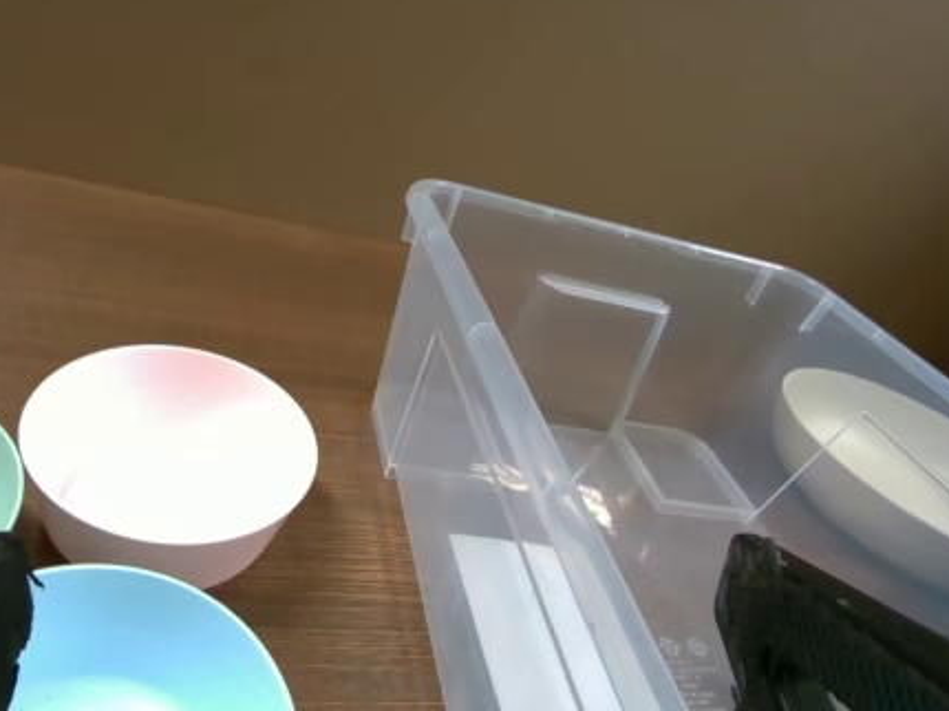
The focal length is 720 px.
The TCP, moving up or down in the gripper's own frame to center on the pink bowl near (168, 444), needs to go 13.5 cm down.
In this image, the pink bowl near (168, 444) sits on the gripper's left.
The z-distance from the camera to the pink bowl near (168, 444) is 34.4 cm.
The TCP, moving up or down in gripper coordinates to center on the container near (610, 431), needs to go 20.8 cm down.
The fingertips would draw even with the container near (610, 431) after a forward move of 32.5 cm.
